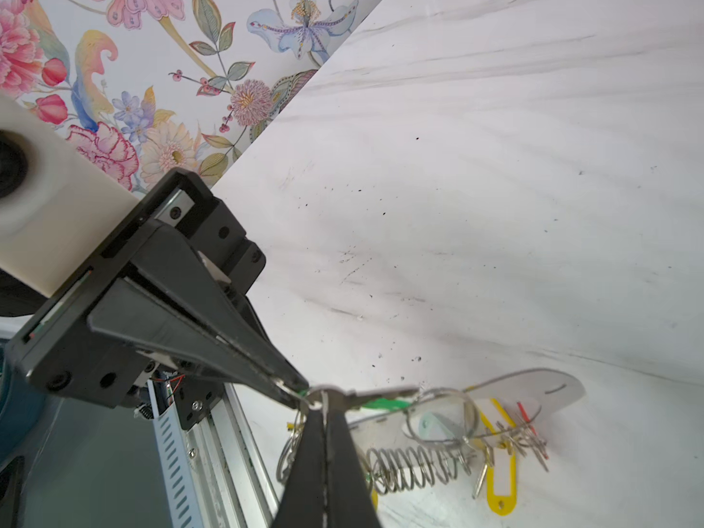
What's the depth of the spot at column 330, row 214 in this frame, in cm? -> Its depth is about 44.8 centimeters.
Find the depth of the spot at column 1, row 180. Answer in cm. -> 7.7 centimeters, roughly.
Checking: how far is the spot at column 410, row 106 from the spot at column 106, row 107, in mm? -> ~495 millimeters
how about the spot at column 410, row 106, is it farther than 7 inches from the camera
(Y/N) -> Y.
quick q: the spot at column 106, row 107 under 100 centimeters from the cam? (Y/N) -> Y.
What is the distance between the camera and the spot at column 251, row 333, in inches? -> Estimated at 4.5 inches.
